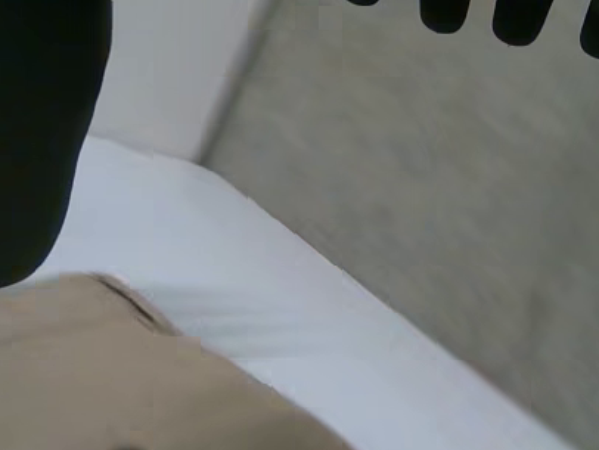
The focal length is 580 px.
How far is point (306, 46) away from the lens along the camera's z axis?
2.924 feet

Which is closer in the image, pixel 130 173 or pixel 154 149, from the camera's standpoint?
pixel 130 173

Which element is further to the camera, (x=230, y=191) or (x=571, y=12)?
(x=230, y=191)

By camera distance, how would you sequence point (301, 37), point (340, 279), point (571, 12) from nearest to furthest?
point (571, 12) → point (340, 279) → point (301, 37)

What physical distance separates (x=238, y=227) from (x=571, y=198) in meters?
0.41

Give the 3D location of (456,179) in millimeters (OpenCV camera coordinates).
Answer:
(196, -57, 717)

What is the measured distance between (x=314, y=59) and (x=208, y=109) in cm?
20.3

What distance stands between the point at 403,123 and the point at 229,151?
33.1 centimetres

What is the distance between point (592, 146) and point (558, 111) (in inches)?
2.26

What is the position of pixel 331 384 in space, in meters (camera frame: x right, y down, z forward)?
(0.027, 0.135, 0.490)

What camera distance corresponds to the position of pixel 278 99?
922mm

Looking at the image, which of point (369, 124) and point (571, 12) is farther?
point (369, 124)

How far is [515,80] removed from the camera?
67.8 cm

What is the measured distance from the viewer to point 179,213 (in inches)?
28.12

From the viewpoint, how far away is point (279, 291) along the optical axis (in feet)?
2.07

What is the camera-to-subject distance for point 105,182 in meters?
0.70

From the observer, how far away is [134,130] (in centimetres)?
89.1

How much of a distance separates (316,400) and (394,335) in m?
0.23

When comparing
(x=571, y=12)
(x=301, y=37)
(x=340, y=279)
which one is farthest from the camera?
(x=301, y=37)

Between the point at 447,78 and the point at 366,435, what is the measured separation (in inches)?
18.79

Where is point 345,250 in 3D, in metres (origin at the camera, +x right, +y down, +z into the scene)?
(0.066, 0.035, 0.814)

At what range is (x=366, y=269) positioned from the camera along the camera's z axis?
790mm

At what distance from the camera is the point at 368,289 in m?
0.78
